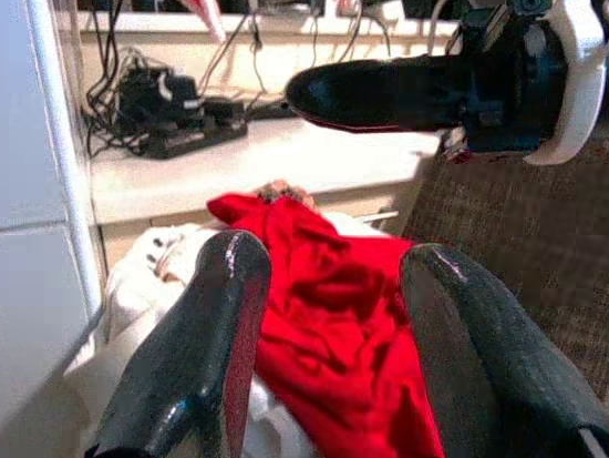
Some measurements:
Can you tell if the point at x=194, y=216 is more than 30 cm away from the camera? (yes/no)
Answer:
yes
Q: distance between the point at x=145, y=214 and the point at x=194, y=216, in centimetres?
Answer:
6.3 cm
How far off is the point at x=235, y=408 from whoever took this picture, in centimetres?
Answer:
7.1 cm
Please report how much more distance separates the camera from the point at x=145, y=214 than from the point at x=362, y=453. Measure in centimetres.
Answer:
28.2 cm
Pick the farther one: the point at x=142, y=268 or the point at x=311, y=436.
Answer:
the point at x=142, y=268
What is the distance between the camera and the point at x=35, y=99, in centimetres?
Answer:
26.2 cm
